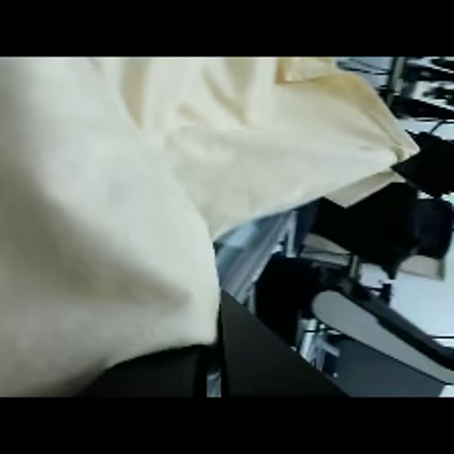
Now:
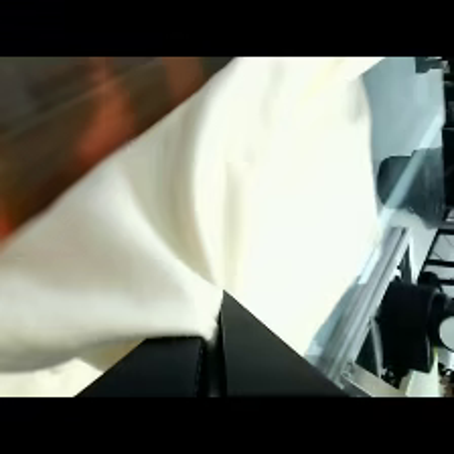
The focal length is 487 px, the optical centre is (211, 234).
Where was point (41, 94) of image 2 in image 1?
out of view
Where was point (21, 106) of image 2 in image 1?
out of view
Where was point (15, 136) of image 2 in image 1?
out of view
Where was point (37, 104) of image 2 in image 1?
out of view
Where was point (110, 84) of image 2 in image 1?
out of view
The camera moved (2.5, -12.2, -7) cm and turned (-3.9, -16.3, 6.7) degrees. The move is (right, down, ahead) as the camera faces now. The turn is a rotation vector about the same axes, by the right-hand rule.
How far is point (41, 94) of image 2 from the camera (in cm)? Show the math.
Same point in image 1: out of view, so can't triangulate
Estimated depth ≈ 26.1 cm
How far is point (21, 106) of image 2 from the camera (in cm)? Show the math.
Same point in image 1: out of view, so can't triangulate
Estimated depth ≈ 25.2 cm
